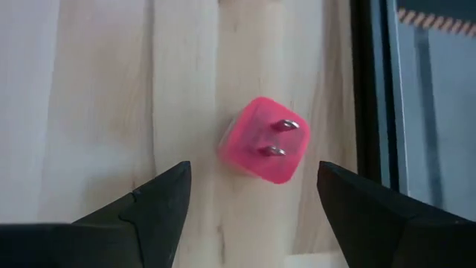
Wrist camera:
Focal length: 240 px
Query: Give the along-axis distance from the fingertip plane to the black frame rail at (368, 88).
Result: 6.2 cm more.
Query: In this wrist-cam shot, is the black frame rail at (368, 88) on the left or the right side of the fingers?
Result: I'd say right.
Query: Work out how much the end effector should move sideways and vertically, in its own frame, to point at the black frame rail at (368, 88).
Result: You'd move 7.5 cm to the right and 2.7 cm up.
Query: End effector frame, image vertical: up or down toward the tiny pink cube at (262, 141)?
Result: Move up in the image.
